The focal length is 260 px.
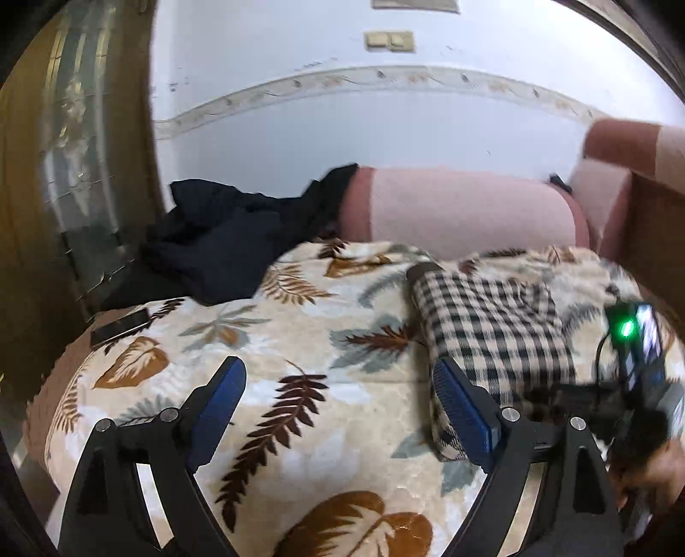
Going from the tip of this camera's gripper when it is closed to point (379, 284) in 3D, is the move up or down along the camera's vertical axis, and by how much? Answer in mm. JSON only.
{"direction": "up", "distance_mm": 43}

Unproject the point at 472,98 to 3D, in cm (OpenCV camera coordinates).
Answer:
(46.4, -66.6, 65.8)

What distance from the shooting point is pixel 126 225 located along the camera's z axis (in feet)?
2.71

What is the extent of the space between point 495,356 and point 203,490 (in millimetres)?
344

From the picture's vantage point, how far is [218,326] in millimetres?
425

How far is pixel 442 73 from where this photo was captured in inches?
25.02

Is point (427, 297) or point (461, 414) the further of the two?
point (427, 297)

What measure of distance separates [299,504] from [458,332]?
255 millimetres

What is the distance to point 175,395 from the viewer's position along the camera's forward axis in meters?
0.29

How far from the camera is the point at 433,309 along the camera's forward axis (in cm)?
34.5

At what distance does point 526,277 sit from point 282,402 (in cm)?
58.2

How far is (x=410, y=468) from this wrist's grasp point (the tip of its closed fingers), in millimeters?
180

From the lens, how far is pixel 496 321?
298 mm

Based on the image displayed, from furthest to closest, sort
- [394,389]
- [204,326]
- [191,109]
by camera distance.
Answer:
[191,109] > [204,326] > [394,389]

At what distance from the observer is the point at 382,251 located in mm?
653

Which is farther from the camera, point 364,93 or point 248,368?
point 364,93

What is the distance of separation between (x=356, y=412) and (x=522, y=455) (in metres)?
0.25

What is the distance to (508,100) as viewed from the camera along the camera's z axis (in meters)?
0.62

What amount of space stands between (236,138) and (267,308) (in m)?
0.80

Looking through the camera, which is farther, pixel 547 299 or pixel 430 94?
pixel 430 94

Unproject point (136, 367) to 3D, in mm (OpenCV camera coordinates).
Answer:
(-340, 133, 332)

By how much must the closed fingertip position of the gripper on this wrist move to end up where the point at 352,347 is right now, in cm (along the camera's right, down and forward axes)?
(2.0, 5.2, 25.1)

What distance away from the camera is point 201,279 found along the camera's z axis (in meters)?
0.49

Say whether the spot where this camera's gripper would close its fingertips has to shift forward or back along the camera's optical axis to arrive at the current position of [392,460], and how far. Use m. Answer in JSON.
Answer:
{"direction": "forward", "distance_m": 0.092}

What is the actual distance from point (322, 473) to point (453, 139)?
3.189ft

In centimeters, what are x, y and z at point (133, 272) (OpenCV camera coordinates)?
(-56.6, -4.5, 56.3)

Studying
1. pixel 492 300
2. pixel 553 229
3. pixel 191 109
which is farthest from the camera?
pixel 191 109
